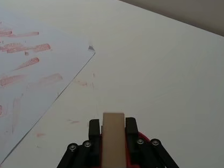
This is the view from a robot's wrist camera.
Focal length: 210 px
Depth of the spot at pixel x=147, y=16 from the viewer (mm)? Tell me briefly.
Measured from the camera, the spot at pixel x=147, y=16 is 339mm away.
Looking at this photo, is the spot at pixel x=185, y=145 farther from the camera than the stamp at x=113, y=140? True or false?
true
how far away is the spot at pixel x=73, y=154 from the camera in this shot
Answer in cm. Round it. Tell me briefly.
The spot at pixel x=73, y=154 has a depth from the camera of 14cm.
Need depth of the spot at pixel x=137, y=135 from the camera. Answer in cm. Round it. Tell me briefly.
In this image, the depth of the spot at pixel x=137, y=135 is roughly 16cm.
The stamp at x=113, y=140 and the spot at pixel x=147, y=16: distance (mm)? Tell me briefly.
Straight-line distance, the stamp at x=113, y=140 to the spot at pixel x=147, y=16: 246mm.
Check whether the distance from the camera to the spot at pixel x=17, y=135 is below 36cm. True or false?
true
